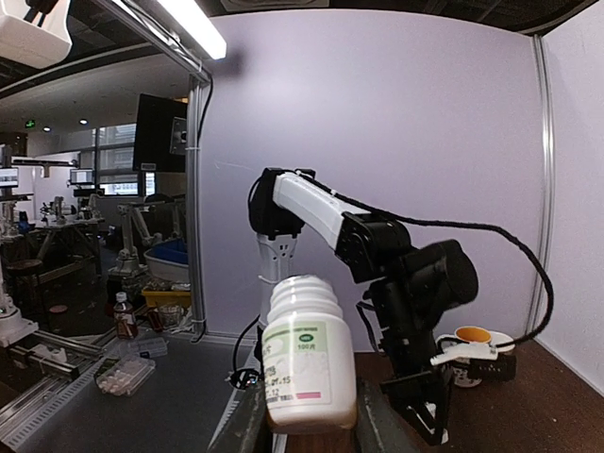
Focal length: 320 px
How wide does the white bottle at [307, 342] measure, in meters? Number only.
0.026
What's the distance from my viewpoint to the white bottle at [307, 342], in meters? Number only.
0.087
